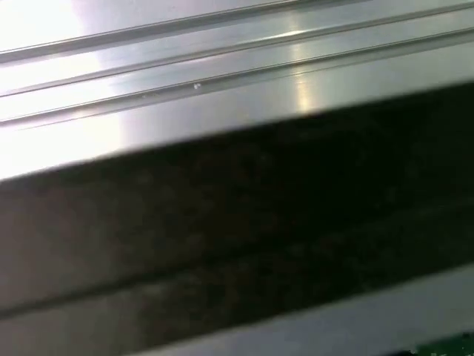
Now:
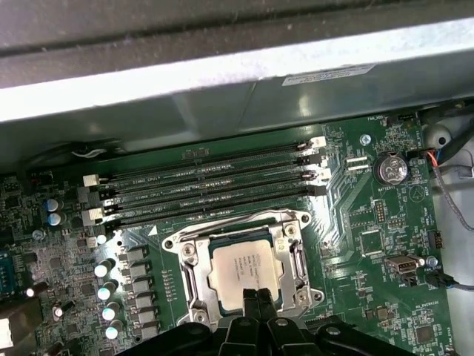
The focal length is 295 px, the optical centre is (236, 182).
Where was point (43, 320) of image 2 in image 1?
out of view
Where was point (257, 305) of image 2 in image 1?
out of view
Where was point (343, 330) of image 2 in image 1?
on the gripper
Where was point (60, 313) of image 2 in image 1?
out of view
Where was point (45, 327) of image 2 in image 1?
out of view
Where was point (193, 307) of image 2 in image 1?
out of view
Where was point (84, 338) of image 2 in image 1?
out of view
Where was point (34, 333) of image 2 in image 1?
out of view
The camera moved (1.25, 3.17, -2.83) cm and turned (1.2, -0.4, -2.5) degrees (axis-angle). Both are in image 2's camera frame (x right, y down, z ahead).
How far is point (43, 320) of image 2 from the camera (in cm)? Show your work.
In image 1: out of view, so can't triangulate
Estimated depth ~ 19.1 cm
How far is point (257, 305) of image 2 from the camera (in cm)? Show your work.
In image 1: out of view, so can't triangulate
Estimated depth ~ 12.7 cm
